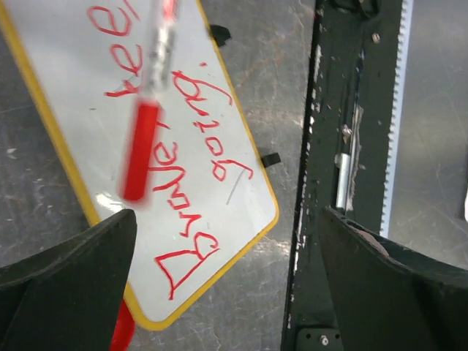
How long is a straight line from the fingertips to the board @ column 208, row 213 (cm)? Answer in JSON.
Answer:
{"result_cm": 13.6}
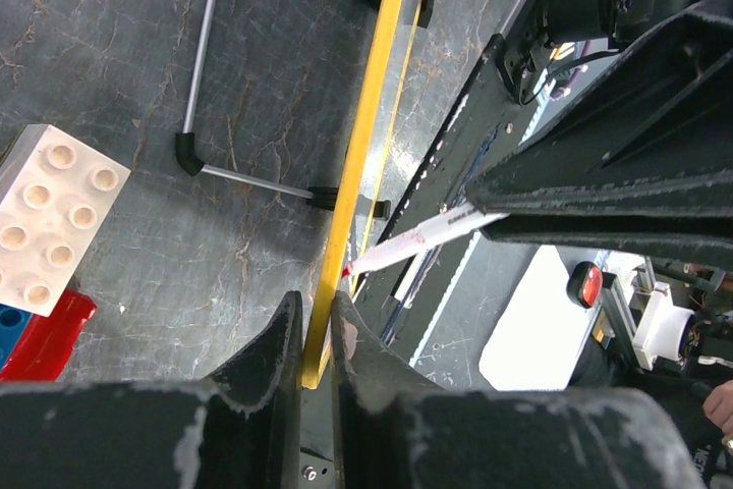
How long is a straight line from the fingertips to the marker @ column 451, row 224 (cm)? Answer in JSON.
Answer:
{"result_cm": 5.3}
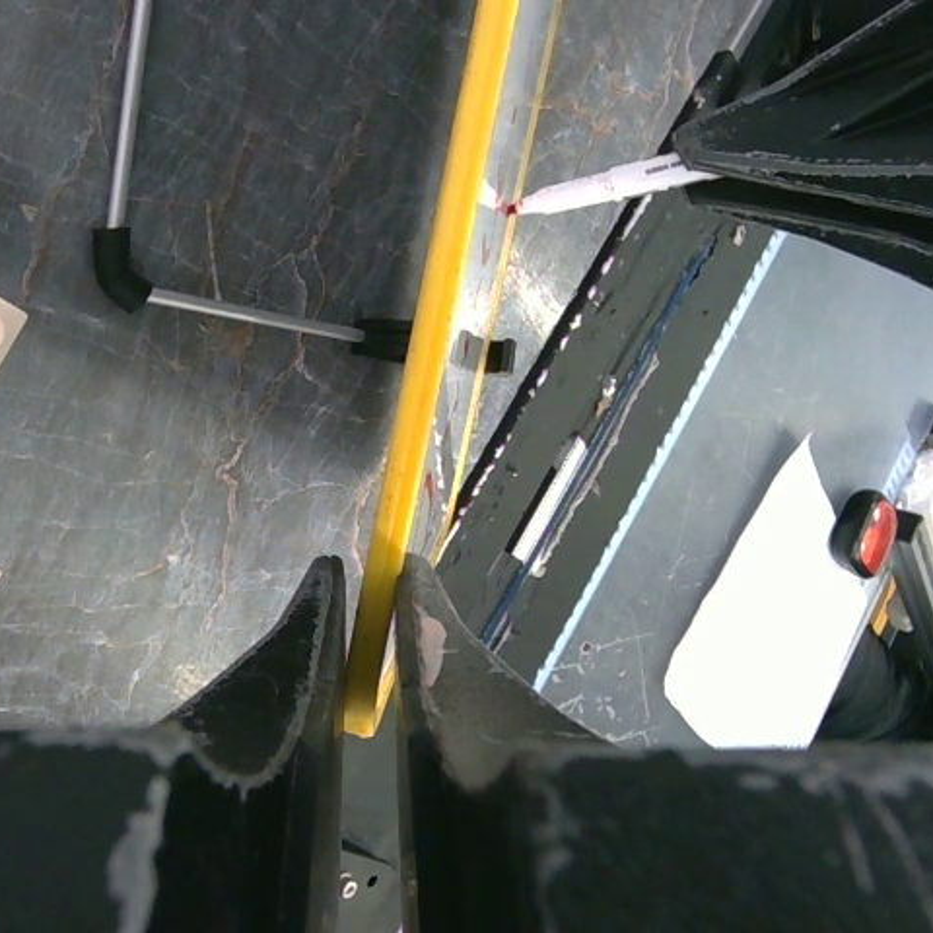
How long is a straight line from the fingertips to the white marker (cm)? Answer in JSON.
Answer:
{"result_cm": 16.2}
